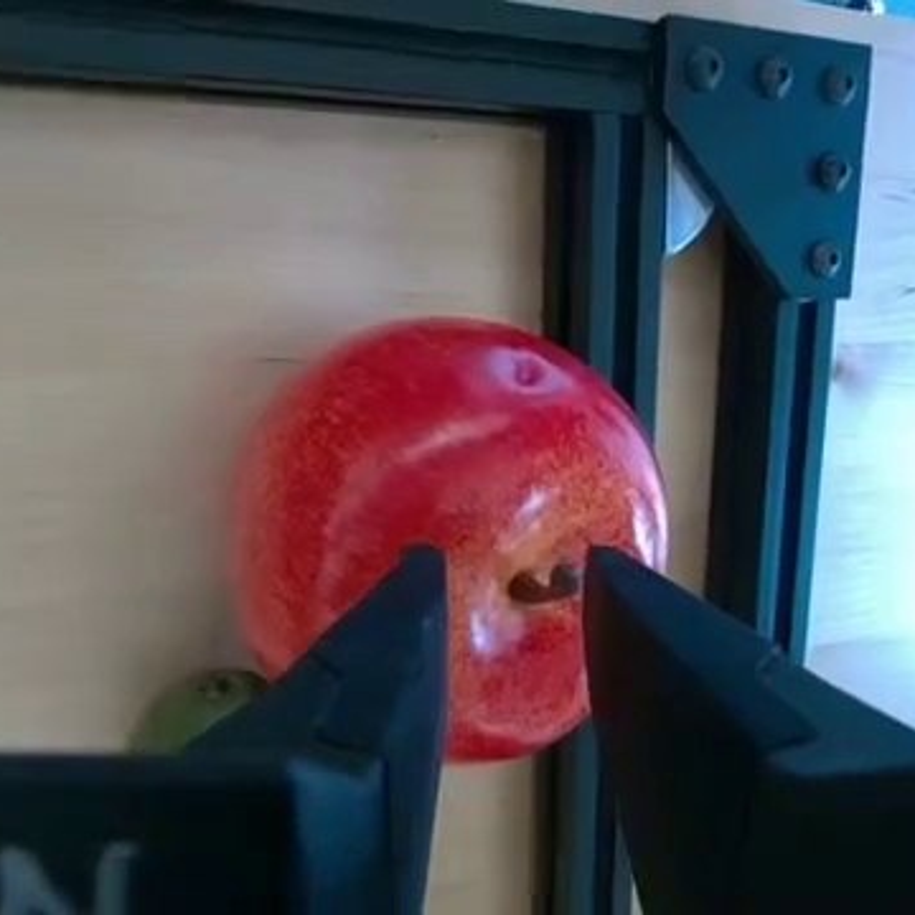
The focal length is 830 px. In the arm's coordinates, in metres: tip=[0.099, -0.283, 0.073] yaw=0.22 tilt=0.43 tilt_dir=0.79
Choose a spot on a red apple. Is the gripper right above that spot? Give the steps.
Red apple: pixel (456, 519)
Going straight down, the gripper lands at: (455, 565)
Gap right in the image ≈ 0.000 m
Gap up in the image ≈ 0.006 m
Image right, in the arm's axes = (cos(yaw), sin(yaw)) = (cos(0.22), sin(0.22)) = (0.976, 0.218)
Image up, in the arm's axes = (-sin(yaw), cos(yaw)) = (-0.218, 0.976)
Move = gap right × image right + gap up × image up = 0.000 × (0.976, 0.218) + 0.006 × (-0.218, 0.976) = (-0.001, 0.006) m
New position = tip + move = (0.099, -0.283) + (-0.001, 0.006) = (0.098, -0.277) m
Distance to move = √((-0.001)² + 0.006²) = 0.006 m
Lined up (within 0.02 m)? 0.006 < 0.02, so yes
